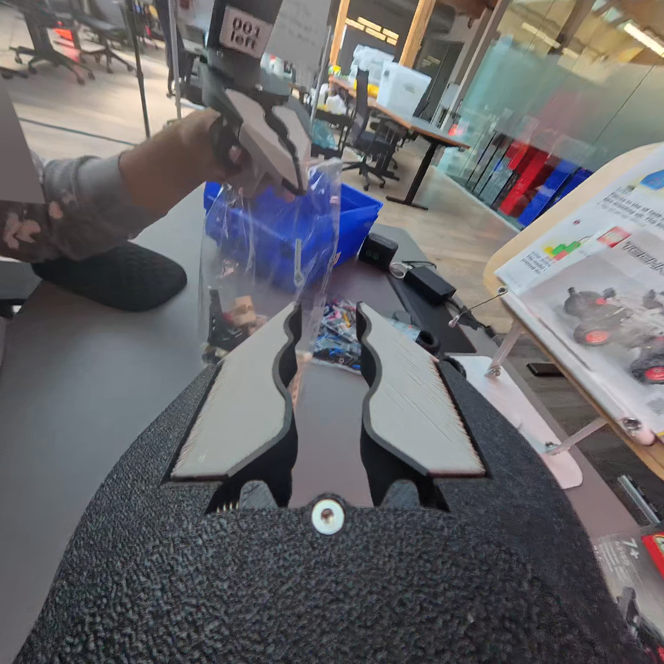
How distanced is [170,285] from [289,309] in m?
0.375

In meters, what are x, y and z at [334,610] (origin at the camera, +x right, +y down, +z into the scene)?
(0.000, 0.040, 0.041)

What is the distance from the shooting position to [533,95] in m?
3.985

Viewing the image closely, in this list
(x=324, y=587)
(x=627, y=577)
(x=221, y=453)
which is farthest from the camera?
(x=627, y=577)

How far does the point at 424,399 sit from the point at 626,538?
32.7 centimetres

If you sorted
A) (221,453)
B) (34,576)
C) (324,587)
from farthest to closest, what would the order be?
(34,576), (221,453), (324,587)

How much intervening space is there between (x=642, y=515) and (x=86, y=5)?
7068 millimetres

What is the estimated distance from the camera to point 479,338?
0.585 metres

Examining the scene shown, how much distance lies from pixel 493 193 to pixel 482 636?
19.069 ft

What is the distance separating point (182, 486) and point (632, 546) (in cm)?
37.3

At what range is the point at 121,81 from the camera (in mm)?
3757

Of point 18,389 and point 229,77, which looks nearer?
point 229,77

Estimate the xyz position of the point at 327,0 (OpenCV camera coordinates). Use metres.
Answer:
(-0.032, -2.067, 1.798)

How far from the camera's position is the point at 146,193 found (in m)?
0.332

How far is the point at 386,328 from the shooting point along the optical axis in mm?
113

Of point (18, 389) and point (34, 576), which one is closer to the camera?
point (34, 576)

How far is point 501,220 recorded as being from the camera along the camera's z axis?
4318 mm

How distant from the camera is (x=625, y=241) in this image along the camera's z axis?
305 millimetres

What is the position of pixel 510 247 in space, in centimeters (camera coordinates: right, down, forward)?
(25.7, -12.1, 41.1)

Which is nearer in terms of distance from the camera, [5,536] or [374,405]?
[374,405]

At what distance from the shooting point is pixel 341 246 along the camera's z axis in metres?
0.566

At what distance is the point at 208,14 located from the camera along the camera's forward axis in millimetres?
1712

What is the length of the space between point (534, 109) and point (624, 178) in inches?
207.18
